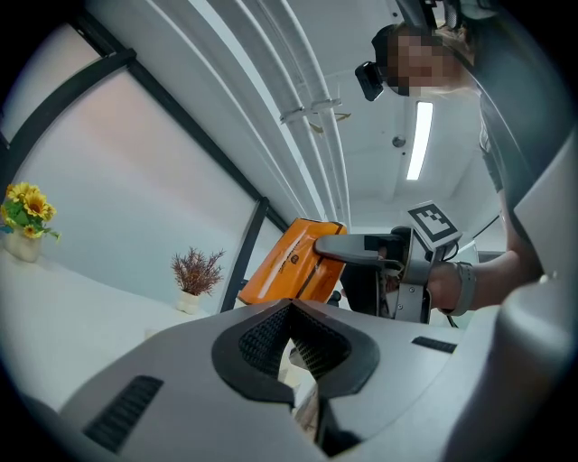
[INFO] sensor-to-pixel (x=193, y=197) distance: 0.8m
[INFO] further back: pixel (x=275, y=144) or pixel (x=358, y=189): pixel (x=358, y=189)
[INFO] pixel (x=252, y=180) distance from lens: 1.2m
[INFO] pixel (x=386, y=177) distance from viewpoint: 2.3m
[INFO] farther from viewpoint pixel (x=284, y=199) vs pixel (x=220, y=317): pixel (x=284, y=199)
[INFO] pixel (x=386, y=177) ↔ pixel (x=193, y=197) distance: 3.1m
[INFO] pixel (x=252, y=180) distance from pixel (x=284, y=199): 0.4m
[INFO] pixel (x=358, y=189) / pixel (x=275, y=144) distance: 2.5m
